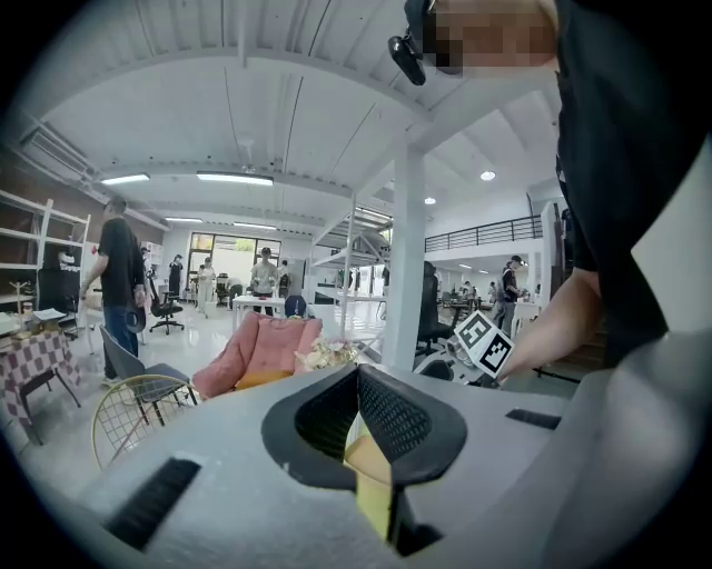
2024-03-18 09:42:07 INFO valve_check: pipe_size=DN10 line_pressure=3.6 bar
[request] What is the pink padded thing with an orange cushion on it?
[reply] An armchair
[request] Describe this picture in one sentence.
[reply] A fisheye view from a gripper holding something yellow shows a bright, white-ceilinged workspace with chairs, shelves and several people standing around.
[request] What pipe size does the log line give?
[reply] DN10
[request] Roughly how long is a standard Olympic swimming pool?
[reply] 50 metres
[request] Depth check: which is nearer the camera, the spot at (x=234, y=149) or the spot at (x=264, y=310)?
[reply] spot at (x=234, y=149)
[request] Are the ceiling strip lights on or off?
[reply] On
[request] In this image, which is closer: the armchair @ (x=261, y=350) or the spot at (x=237, y=220)?
[reply] armchair @ (x=261, y=350)
